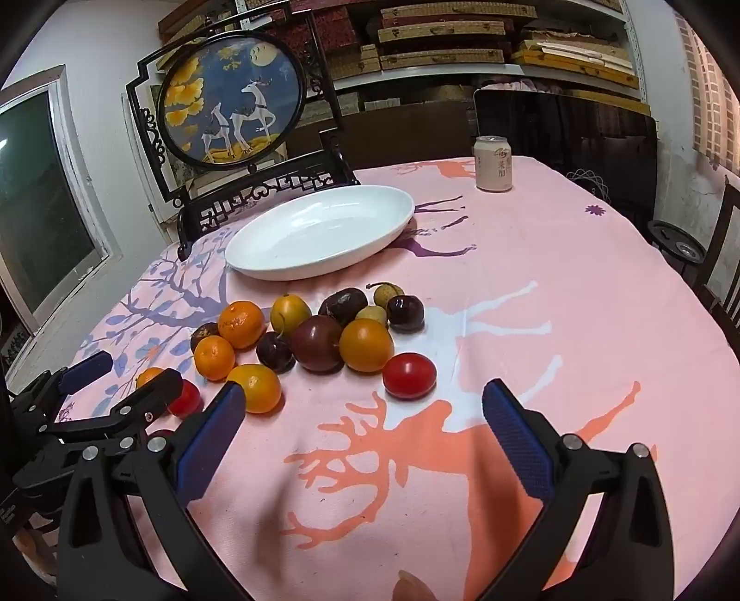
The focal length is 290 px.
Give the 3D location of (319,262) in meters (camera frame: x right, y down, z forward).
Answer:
(-0.043, -0.036, 0.260)

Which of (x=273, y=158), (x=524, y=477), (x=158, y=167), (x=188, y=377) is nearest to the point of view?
(x=524, y=477)

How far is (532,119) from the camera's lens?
1877 millimetres

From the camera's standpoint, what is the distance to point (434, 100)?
0.986m

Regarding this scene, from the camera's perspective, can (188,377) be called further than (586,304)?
Yes

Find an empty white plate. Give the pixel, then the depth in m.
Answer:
(296, 273), 0.270 m

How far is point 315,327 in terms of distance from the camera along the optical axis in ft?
0.643

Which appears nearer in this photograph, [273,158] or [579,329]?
[579,329]

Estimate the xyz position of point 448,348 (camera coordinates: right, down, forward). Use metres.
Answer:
(0.059, 0.034, 0.197)

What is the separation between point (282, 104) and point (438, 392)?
1.851ft

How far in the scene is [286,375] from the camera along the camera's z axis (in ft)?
0.682

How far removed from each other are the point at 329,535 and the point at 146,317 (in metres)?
0.398

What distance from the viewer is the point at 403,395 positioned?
16.5 centimetres

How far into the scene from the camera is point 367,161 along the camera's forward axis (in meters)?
1.152

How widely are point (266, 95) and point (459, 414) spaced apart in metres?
0.595

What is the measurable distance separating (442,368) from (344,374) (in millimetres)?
69

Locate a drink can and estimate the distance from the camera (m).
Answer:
(494, 163), 0.382 m

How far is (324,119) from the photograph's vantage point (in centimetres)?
109.3

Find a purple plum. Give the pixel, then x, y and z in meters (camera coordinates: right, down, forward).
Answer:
(318, 345), at (-0.033, 0.030, 0.191)

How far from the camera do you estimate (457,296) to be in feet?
0.780

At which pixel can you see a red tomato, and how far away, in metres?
(410,376), 0.163 metres
